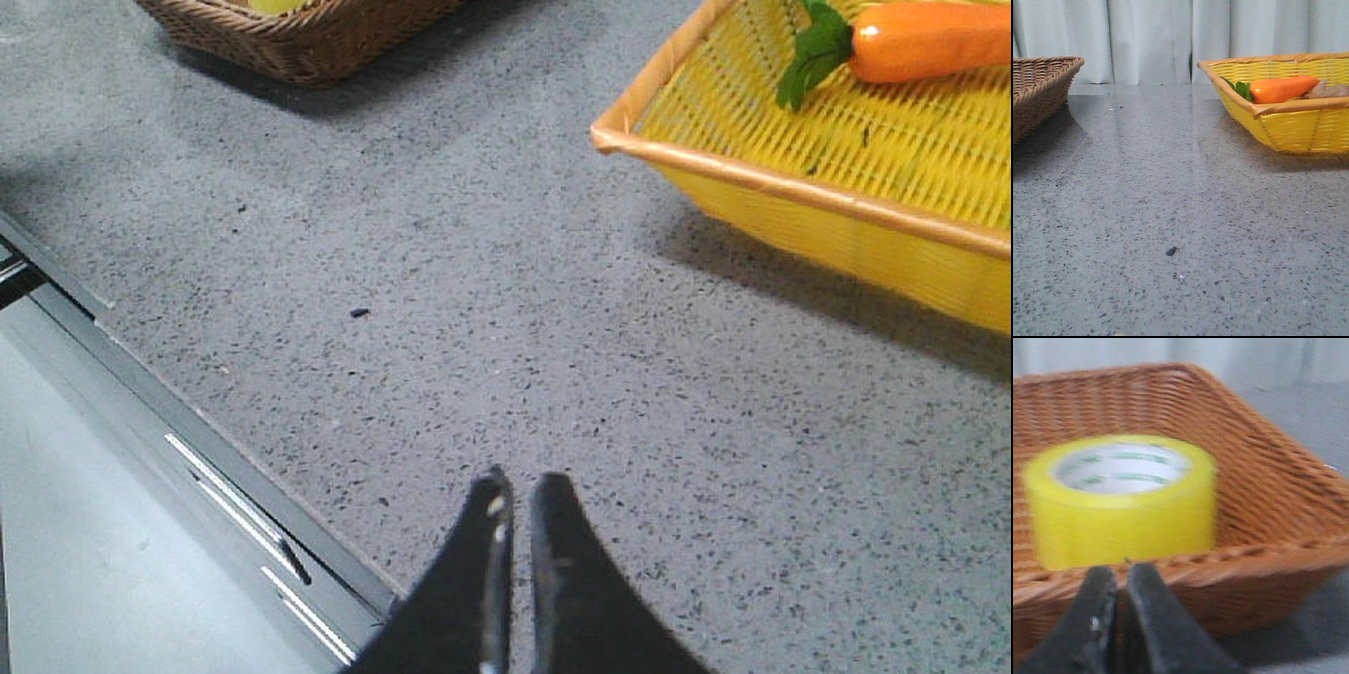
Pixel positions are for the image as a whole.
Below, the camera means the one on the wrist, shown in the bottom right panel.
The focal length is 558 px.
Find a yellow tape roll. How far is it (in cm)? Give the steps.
Location: (1121, 502)
Edges: (1030, 510), (1216, 486)
Size in pixels = sqrt((1216 - 1030)^2 + (510 - 486)^2) = 188 px
True size ≈ 10.4 cm
Depth = focal length * true size / size in pixels = 558 * 10.4 / 188 = 30.9 cm
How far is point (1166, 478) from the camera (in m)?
0.356
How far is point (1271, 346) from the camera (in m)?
0.661
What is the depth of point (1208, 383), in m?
0.469
